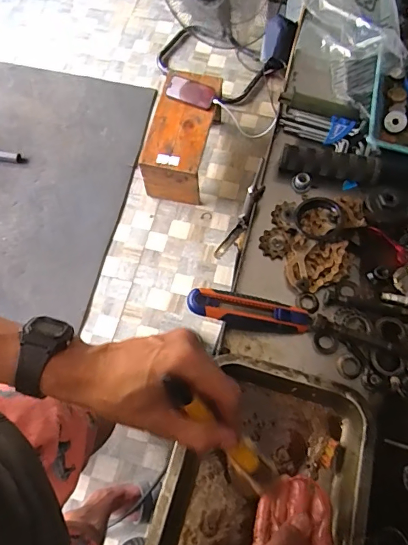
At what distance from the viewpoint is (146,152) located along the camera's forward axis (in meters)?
1.459

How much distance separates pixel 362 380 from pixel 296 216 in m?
0.216

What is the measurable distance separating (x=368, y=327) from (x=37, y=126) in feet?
5.443

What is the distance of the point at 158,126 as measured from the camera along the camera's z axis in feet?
4.976

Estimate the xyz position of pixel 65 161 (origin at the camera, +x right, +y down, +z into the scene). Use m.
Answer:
(-0.550, -0.439, 1.727)

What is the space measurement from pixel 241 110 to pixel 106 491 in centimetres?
144.6

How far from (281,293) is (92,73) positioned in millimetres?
1750

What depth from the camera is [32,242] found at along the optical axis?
1.585 meters

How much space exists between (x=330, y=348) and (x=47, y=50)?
2.008 metres

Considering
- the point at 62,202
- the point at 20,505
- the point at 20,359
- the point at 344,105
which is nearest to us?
the point at 20,359

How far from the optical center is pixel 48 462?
0.545m

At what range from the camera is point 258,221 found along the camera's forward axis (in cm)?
57.3

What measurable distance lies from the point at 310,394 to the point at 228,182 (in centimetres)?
126.8

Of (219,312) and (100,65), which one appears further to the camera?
(100,65)

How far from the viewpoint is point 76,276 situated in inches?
60.63

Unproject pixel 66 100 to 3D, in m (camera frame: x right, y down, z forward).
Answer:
(-0.570, -0.711, 1.807)

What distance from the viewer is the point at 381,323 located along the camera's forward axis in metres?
0.511

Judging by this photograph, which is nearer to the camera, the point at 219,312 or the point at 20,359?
the point at 20,359

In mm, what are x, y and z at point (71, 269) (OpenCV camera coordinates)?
(-473, -10, 1552)

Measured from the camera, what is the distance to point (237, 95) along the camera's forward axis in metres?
1.808

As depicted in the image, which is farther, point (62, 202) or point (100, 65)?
point (100, 65)

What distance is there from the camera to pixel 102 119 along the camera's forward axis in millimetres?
1776

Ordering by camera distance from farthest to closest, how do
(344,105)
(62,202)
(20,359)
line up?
(62,202) → (344,105) → (20,359)
